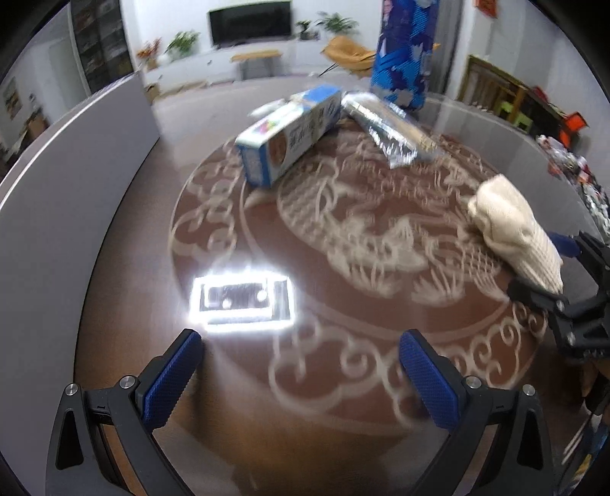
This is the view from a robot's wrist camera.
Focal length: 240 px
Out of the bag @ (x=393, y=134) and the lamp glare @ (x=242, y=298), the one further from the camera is the bag.
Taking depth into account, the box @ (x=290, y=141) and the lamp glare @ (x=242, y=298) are 12.0cm apart.
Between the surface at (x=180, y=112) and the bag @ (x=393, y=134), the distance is 31.7cm.
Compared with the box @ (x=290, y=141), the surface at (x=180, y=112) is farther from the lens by 12.0cm.
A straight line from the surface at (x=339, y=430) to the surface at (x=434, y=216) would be 16.0cm long.
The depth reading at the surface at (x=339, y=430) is 9.1cm.
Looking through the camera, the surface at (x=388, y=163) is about 19.2cm away.
